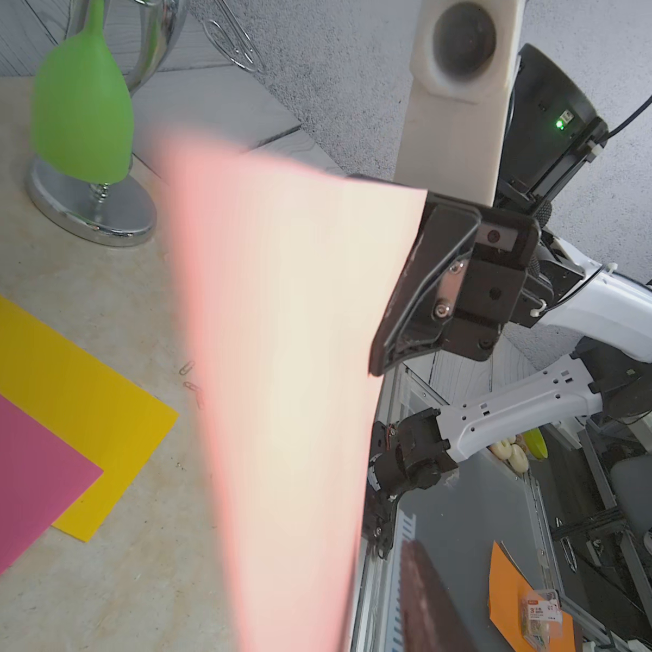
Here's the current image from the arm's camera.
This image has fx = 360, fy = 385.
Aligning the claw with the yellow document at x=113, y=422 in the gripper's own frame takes 24.8 centimeters left and 14.5 centimeters down.
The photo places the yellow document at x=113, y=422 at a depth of 37.2 centimeters.
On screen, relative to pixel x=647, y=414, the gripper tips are lower.
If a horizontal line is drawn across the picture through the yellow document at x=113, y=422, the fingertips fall below it.
